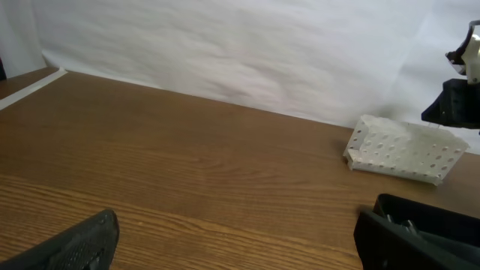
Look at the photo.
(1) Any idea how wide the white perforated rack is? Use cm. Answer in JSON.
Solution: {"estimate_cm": 10.1}
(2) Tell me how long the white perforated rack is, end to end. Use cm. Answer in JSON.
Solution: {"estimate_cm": 18.8}
